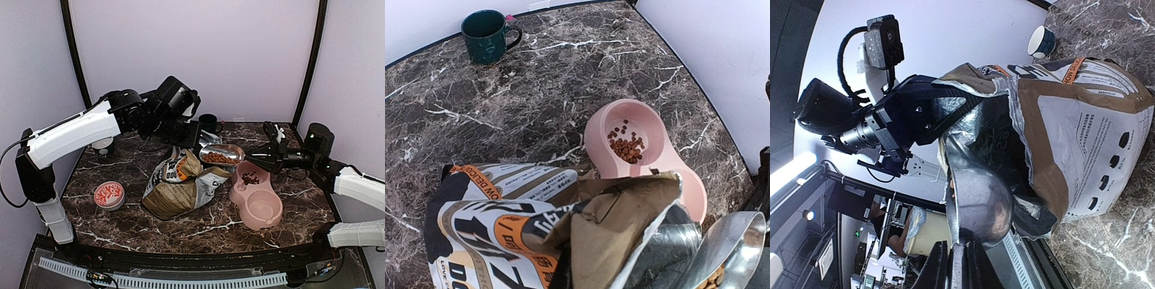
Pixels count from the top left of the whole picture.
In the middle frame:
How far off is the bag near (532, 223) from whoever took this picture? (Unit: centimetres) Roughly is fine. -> 10 centimeters
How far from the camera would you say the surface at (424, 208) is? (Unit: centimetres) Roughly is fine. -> 30 centimeters
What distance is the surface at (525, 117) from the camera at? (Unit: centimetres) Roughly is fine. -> 40 centimeters
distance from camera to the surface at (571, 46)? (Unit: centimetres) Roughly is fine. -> 48 centimeters
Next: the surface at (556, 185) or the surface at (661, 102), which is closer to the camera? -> The surface at (556, 185)
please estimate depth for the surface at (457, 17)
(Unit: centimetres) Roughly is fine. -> 41 centimeters
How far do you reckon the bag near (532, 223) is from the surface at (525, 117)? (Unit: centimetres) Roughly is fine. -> 32 centimeters
